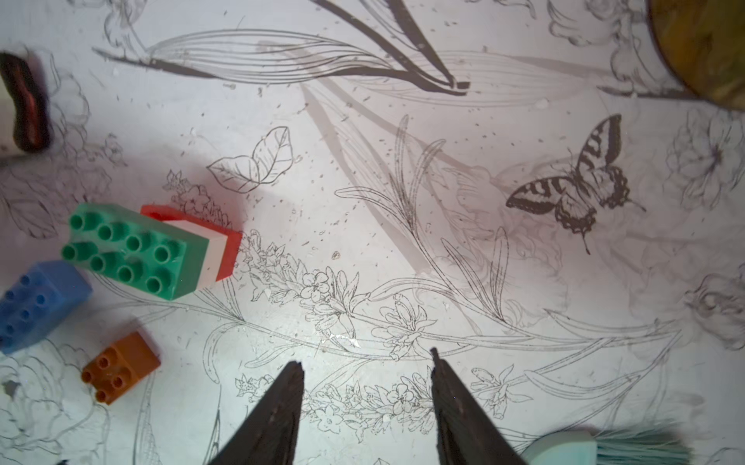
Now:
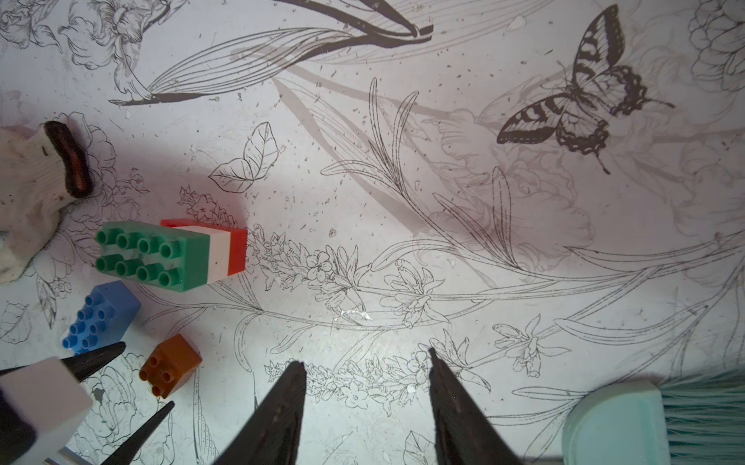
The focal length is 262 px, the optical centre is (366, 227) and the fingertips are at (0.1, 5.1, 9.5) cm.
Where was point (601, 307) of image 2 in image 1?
[562, 365]
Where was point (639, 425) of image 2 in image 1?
out of view
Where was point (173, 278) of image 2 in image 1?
[164, 285]
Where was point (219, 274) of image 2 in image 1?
[208, 280]
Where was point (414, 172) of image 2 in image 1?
[427, 214]
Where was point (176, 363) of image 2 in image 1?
[131, 368]
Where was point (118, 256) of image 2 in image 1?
[91, 245]
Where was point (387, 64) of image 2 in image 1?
[421, 105]
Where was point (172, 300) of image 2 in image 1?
[134, 293]
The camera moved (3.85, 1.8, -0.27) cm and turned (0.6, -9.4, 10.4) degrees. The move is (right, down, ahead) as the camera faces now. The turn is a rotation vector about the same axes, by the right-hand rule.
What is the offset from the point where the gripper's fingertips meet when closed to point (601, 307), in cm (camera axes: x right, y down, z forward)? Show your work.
Same point in image 1: (562, 365)
Lens distortion: small
Without the rotation = (562, 365) rotated by (-0.6, 9.4, -10.4) degrees = (668, 343)
Disparity in x = 668 - 601 = 67 px
Pixels from centre = 668 - 366 = 302 px
Depth = (focal length * move right - pixels from centre * move ahead) / disparity = (262 * 3.85 - 302 * (-0.27)) / 67 = (1008.7 - (-81.54)) / 67 = 1090.24 / 67 = 16.3 cm
Right of the camera: about 14.6 cm
Down from the camera: about 4.7 cm
Offset = (right, down, depth) - fingertips = (14.6, 4.7, 16.3) - (0.1, 5.1, 9.5) = (14.5, -0.4, 6.8) cm
Between the fingers? no
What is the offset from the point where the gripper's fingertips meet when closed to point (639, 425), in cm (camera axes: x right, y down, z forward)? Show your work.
Same point in image 1: out of view, so can't triangulate
Estimated depth: about 15.6 cm
Right of the camera: about 16.3 cm
Down from the camera: about 11.0 cm
Offset = (right, down, depth) - fingertips = (16.3, 11.0, 15.6) - (0.1, 5.1, 9.5) = (16.2, 5.9, 6.1) cm
Between the fingers? no
